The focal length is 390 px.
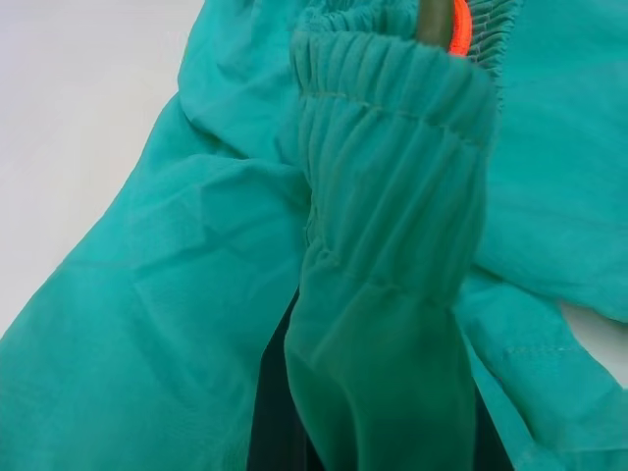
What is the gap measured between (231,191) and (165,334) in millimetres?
47

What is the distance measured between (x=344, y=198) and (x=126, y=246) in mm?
91

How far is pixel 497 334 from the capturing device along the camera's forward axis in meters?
0.115

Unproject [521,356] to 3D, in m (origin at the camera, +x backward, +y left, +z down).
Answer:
(-0.112, -0.060, 0.034)

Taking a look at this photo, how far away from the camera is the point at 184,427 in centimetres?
10.6

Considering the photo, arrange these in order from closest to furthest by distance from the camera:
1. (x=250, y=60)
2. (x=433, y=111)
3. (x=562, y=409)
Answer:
(x=433, y=111), (x=562, y=409), (x=250, y=60)

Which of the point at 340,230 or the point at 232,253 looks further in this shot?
the point at 232,253

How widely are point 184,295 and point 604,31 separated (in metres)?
0.172

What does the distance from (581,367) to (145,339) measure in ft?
0.416

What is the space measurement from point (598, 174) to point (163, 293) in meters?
0.145

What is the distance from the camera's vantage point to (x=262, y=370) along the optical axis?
0.060 meters

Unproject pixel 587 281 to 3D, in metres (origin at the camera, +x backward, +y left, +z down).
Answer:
(-0.115, -0.081, 0.013)

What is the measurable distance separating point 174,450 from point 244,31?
146mm

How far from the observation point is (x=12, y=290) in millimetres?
159

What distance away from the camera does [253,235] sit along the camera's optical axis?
0.392 feet

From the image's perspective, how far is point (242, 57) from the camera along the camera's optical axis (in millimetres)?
146

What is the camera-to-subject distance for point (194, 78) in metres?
0.148

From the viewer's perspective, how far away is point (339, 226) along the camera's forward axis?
0.207 ft

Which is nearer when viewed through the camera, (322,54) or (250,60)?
(322,54)

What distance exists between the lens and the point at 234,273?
0.383 ft

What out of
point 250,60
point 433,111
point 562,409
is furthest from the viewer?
point 250,60

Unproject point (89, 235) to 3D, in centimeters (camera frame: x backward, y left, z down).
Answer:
(-13.5, 7.9, -0.1)
